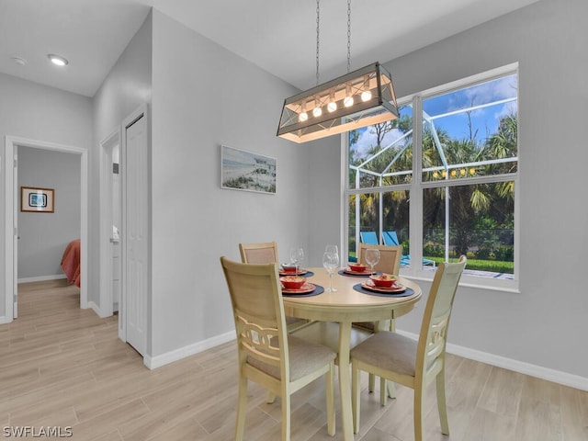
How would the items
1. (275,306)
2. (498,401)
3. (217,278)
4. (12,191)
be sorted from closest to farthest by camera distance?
(275,306) → (498,401) → (217,278) → (12,191)

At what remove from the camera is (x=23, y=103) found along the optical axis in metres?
3.36

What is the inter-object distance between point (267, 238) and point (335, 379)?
1687mm

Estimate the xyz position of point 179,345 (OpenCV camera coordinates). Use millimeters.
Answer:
(-1012, 1110, 2475)

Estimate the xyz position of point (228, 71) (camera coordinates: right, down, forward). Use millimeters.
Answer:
(-684, -1555, 2912)

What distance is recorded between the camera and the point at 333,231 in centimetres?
362

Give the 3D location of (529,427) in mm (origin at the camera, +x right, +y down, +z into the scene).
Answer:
(1380, 1213, 1638)

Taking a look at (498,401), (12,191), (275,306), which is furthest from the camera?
(12,191)

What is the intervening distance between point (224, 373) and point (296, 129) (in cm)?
199

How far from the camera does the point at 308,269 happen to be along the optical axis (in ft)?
7.64

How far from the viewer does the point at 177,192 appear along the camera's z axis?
8.18ft

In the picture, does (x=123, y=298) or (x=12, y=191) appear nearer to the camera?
(x=123, y=298)

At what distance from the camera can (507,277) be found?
2.46 metres

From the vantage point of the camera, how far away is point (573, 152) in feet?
6.85

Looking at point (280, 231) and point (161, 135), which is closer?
point (161, 135)

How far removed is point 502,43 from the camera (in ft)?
7.89

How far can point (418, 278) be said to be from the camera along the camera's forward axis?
288cm

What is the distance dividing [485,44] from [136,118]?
3218 millimetres

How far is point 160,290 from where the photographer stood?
2.36m

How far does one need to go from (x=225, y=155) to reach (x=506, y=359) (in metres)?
3.10

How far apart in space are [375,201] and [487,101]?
1.42m

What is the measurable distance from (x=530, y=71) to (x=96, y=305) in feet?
17.3

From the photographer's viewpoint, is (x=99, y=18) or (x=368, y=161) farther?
(x=368, y=161)
